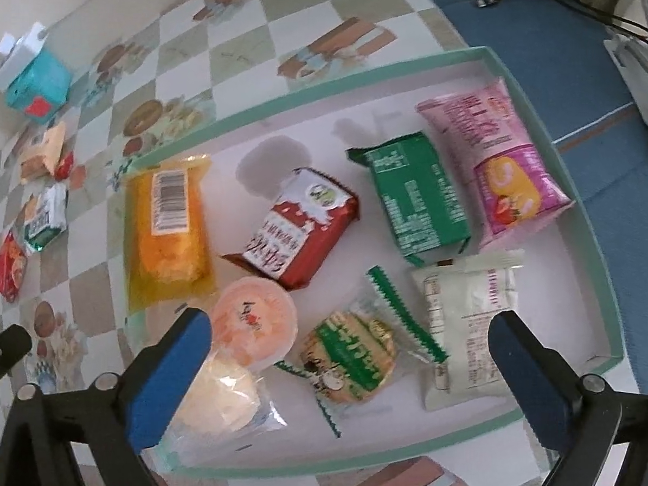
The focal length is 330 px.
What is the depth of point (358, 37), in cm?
26.1
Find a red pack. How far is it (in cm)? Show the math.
Location: (293, 243)
Edge pixels: (269, 210), (329, 254)
Apparent span = √((329 - 269)² + (254 - 210)²) = 74 px
Physical span ≈ 4.3 cm
Distance from the camera = focal length × physical span / apparent span = 330 × 4.3 / 74 = 19.2 cm
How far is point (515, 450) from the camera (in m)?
0.146
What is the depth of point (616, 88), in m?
0.213
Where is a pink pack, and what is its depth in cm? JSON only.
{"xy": [499, 157], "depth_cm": 16.8}
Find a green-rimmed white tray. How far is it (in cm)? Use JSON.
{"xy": [547, 146], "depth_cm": 17.7}
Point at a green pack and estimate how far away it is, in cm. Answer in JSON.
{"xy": [417, 205], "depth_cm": 17.9}
